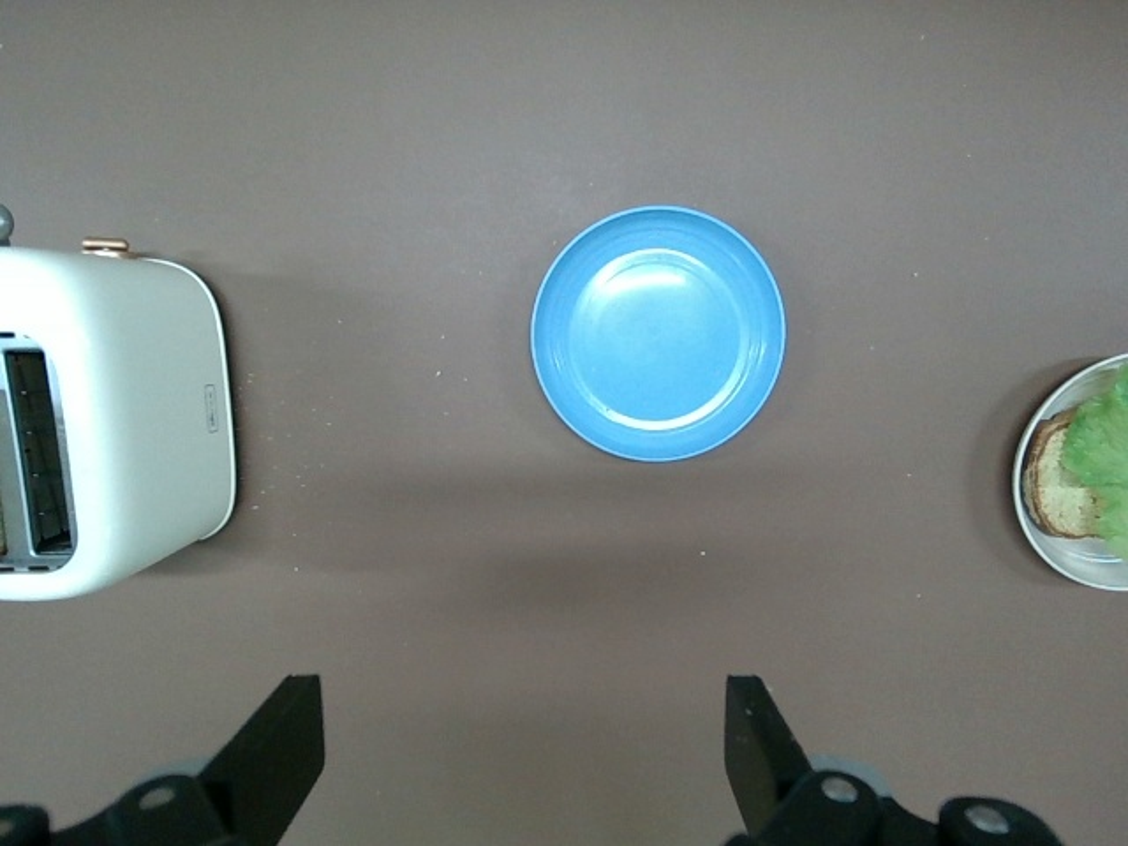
relative to the slice, is the blue plate at [660, 326] down or up in the photo Answer: Up.
Taking the slice as the fixed target, in which direction, right or left, must the toaster travel within the frame? Answer: Right.
Estimate the width of the blue plate at [660, 326]: is it below 10 inches? Yes or no? Answer: Yes.
Seen in the photo, is the blue plate at [660, 326] positioned left or right of the slice? Answer: Left.
